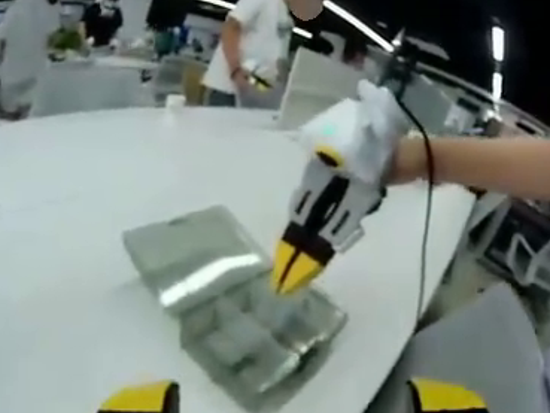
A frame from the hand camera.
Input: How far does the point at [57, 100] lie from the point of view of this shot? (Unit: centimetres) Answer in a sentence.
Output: From where the picture was taken, the point at [57, 100] is about 92.9 centimetres away.
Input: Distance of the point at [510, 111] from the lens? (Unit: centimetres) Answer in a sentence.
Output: Seen from the camera, the point at [510, 111] lies at a depth of 444.6 centimetres.
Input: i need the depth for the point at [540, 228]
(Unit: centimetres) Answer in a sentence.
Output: In camera coordinates, the point at [540, 228] has a depth of 173.5 centimetres.
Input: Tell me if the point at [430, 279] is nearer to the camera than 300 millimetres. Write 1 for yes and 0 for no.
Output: 0
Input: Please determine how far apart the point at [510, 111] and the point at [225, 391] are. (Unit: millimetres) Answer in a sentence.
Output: The segment joining the point at [510, 111] and the point at [225, 391] has a length of 6345 millimetres.
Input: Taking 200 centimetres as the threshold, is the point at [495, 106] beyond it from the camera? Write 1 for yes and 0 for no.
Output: 1
